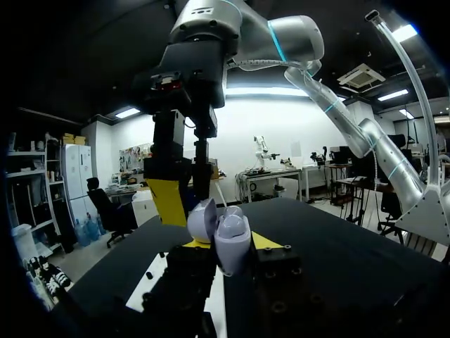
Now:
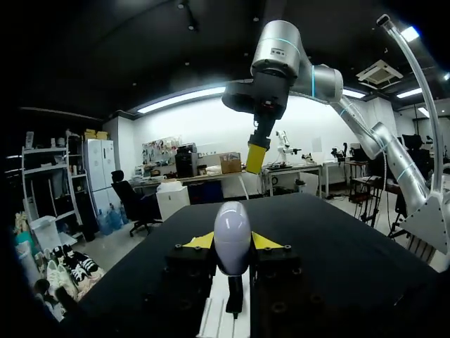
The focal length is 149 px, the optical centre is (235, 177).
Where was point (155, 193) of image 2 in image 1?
[130, 202]
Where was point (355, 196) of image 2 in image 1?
[337, 199]
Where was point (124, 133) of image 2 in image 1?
[102, 139]
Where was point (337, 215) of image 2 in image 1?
[326, 220]
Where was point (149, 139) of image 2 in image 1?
[126, 145]
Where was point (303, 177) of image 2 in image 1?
[282, 183]
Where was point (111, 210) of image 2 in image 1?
[88, 220]
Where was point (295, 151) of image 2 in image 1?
[274, 156]
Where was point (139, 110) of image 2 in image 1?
[117, 115]
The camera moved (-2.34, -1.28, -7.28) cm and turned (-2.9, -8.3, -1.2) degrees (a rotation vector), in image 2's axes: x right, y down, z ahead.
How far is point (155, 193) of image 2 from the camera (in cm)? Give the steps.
In image 1: (130, 202)
Lens distortion: too large to triangulate
Depth by eye ≈ 216.2 cm
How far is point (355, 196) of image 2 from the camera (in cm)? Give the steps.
In image 1: (337, 199)
Lens distortion: too large to triangulate
Depth by eye ≈ 211.9 cm
